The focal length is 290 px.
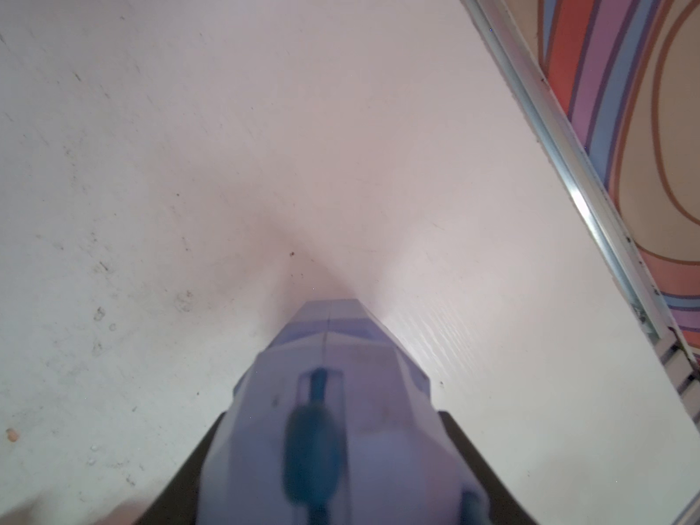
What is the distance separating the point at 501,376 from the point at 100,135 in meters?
0.254

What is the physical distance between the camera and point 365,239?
164mm

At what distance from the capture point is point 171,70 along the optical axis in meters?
0.143

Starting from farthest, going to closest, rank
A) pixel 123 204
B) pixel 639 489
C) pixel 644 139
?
pixel 639 489 → pixel 644 139 → pixel 123 204

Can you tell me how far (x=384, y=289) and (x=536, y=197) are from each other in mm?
116

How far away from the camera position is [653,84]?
0.574ft

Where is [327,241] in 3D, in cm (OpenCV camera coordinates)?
(-1.3, -1.0, 15.9)

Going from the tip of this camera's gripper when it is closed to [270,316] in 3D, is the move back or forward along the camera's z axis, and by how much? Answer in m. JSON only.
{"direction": "forward", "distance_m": 0.058}

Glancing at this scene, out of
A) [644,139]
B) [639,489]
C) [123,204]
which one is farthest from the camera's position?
[639,489]

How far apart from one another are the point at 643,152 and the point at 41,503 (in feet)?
1.273

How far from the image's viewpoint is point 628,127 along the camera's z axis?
197 millimetres

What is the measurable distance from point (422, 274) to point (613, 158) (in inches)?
6.55

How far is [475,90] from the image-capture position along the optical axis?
181mm

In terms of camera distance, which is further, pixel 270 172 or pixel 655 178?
pixel 655 178

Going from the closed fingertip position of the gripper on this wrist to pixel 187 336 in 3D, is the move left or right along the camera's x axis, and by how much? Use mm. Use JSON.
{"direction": "left", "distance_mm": 80}

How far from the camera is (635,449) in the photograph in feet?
0.709

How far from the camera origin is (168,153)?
14.3 centimetres

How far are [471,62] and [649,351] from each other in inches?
8.94

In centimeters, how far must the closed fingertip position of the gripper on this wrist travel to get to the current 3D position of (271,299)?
7.7

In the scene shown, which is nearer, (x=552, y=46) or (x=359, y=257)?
(x=359, y=257)

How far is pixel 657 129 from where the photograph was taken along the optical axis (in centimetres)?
18.6

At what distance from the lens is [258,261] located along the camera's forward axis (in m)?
0.152

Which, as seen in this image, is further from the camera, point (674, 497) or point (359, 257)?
point (674, 497)

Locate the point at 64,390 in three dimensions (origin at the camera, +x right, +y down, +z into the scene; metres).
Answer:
(-0.137, 0.057, 0.136)

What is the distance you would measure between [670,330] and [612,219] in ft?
0.310

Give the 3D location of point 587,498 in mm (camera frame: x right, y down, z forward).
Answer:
(163, 151, 208)

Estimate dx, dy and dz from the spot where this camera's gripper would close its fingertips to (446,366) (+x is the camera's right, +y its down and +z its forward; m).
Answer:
(0.060, 0.008, 0.084)
